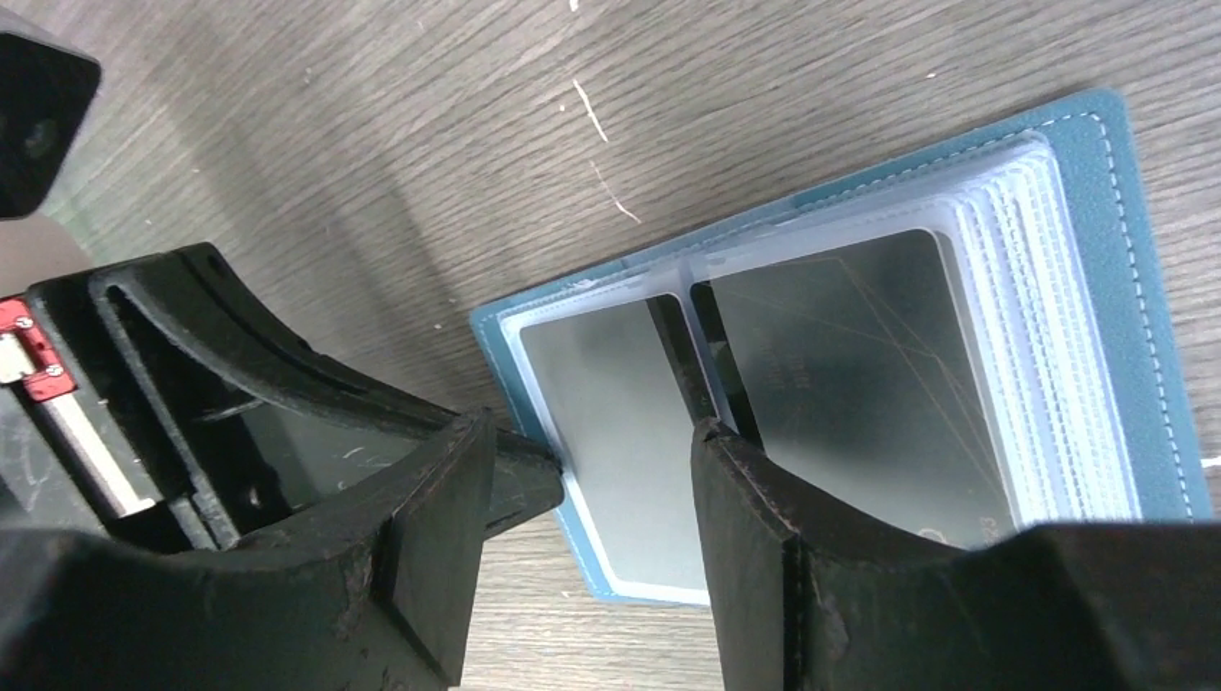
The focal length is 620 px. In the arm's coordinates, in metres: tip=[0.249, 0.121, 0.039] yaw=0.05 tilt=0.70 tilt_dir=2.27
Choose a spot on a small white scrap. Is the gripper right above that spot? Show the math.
Small white scrap: pixel (582, 94)
Spot straight below the gripper: (624, 400)
Offset right in the image ≈ -0.016 m
Offset up in the image ≈ 0.076 m
Image right, in the arm's axes = (cos(yaw), sin(yaw)) = (cos(0.05), sin(0.05)) = (0.999, 0.050)
Image up, in the arm's axes = (-sin(yaw), cos(yaw)) = (-0.050, 0.999)
Move = offset right × image right + offset up × image up = -0.016 × (0.999, 0.050) + 0.076 × (-0.050, 0.999) = (-0.020, 0.075) m
Goal = tip + move = (0.249, 0.121) + (-0.020, 0.075) = (0.229, 0.196) m
Distance to move = √((-0.020)² + 0.075²) = 0.078 m
Lined up (within 0.02 m)? 0.078 ≥ 0.02, so no
